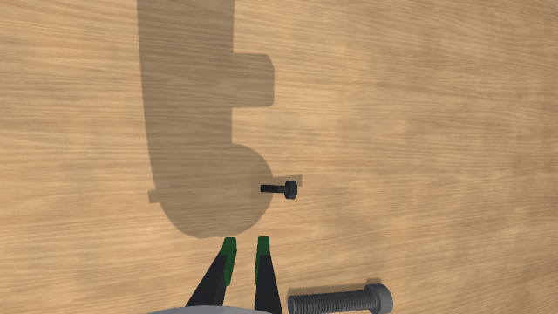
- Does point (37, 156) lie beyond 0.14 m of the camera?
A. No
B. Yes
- B. Yes
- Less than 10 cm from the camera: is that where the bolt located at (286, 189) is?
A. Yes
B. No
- B. No
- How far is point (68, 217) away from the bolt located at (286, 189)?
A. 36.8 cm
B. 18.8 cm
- B. 18.8 cm
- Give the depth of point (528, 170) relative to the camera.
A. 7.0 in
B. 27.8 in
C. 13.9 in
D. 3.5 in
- C. 13.9 in
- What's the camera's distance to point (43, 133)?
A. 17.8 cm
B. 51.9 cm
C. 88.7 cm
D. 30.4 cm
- A. 17.8 cm
